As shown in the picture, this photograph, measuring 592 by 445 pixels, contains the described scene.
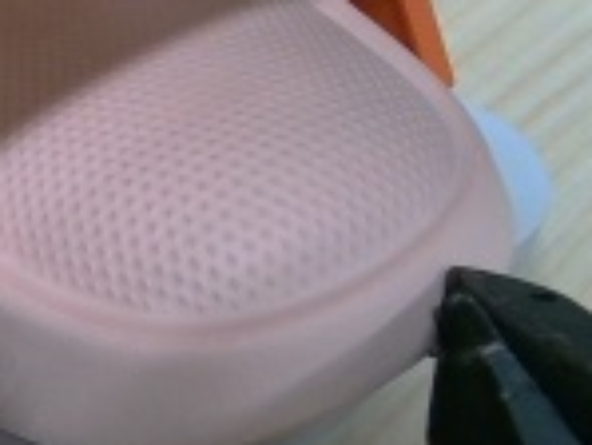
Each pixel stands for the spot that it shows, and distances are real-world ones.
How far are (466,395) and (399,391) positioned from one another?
51mm

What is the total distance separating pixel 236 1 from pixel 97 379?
6.5 cm

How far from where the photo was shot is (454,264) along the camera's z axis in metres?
0.101

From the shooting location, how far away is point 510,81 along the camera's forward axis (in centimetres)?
19.9

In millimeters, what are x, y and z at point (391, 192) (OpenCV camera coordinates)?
(10, -3, 101)

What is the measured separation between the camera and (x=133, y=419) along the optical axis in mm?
89

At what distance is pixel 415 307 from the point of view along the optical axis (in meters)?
0.098

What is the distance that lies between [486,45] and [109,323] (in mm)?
143

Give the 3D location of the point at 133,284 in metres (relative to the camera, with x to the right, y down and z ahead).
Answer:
(-0.017, 0.006, 0.089)

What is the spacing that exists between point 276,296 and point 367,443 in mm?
52

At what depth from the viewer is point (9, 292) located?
0.286 feet

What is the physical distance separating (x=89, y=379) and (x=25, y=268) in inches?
0.55

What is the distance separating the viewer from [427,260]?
99mm

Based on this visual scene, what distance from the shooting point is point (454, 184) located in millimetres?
105

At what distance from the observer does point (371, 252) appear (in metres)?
0.096

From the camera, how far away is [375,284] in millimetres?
95

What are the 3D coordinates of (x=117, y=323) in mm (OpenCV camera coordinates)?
(-18, 10, 87)
